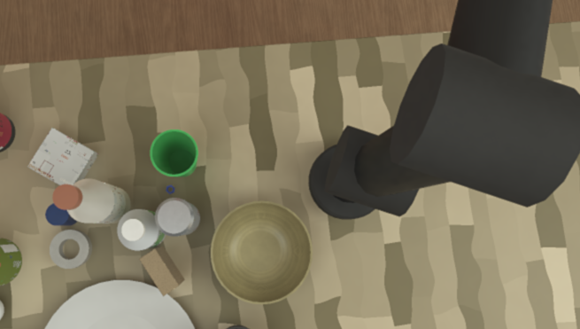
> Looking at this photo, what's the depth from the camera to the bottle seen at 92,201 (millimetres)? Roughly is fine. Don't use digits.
Six hundred fifty millimetres
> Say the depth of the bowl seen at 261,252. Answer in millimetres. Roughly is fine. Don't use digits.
Eight hundred thirty-four millimetres
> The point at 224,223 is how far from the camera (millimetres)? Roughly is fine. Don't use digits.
Seven hundred ninety-seven millimetres
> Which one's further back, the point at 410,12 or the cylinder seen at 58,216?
The point at 410,12
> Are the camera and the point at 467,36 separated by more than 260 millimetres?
Yep
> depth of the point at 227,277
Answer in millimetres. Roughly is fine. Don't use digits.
Eight hundred one millimetres
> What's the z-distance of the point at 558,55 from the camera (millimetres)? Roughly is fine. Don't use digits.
Nine hundred thirty-four millimetres
